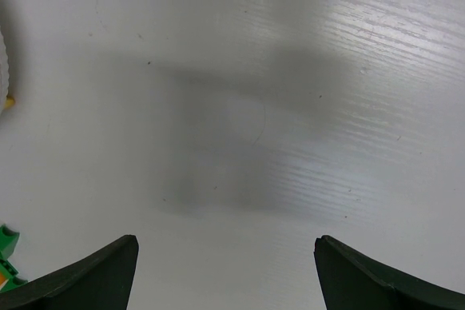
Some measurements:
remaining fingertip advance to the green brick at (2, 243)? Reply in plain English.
Approx. 6.6 cm.
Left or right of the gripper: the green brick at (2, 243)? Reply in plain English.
Easy: left.
